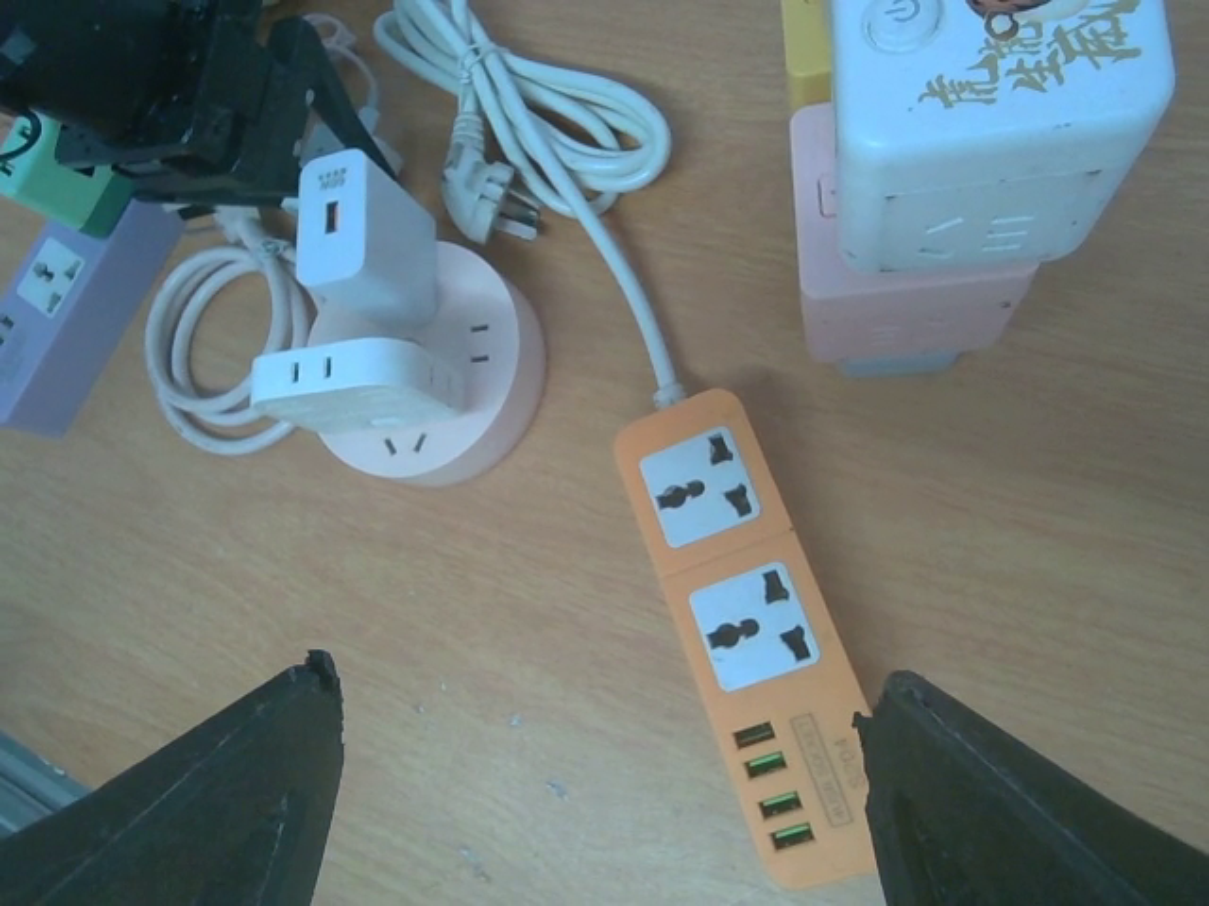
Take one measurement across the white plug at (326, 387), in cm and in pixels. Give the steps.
Physical span ≈ 7.0 cm
Endpoints: (253, 393), (460, 377)
Span in the image = √((460 - 253)² + (393 - 377)²) = 208 px
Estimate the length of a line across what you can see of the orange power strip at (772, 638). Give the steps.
Physical span ≈ 4.7 cm
Endpoints: (693, 667), (829, 618)
Span in the image = √((829 - 693)² + (667 - 618)²) = 145 px
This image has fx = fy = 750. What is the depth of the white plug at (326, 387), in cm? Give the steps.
Distance = focal length × physical span / span in the image = 750 × 7.0 / 208 = 25.2 cm
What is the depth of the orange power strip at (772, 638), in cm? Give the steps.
Distance = focal length × physical span / span in the image = 750 × 4.7 / 145 = 24.3 cm
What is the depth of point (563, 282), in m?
0.32
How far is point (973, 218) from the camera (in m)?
0.16
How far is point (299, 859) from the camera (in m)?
0.09
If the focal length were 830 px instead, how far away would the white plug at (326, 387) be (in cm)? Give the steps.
Distance = focal length × physical span / span in the image = 830 × 7.0 / 208 = 27.9 cm
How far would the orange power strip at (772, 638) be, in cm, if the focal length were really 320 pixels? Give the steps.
Distance = focal length × physical span / span in the image = 320 × 4.7 / 145 = 10.4 cm
